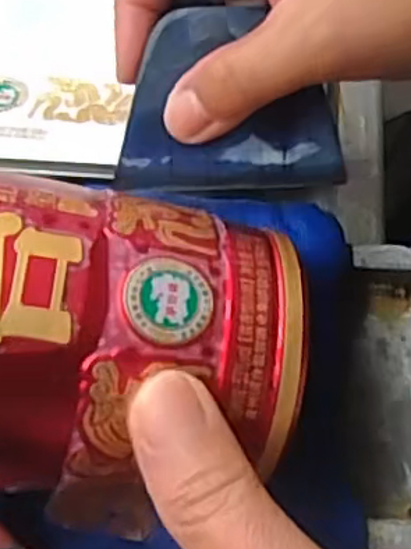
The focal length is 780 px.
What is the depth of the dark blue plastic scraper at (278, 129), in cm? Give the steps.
Endpoints: (115, 171), (346, 171)
Real span ≈ 7.7 cm
Span in the image = 346 - 115 = 231 px
Depth = focal length * real span / span in the image = 780 * 7.7 / 231 = 26.0 cm
